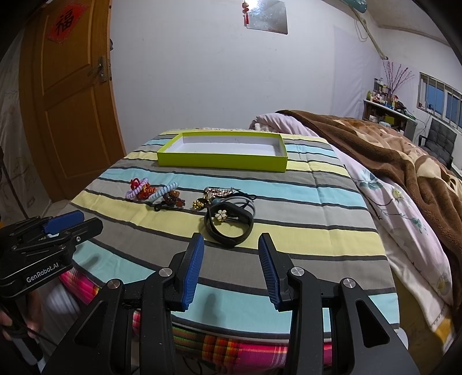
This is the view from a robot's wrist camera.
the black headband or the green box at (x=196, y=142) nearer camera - the black headband
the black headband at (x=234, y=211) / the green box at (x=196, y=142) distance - 12.9 inches
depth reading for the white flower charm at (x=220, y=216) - 9.2 inches
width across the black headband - 2.5 inches
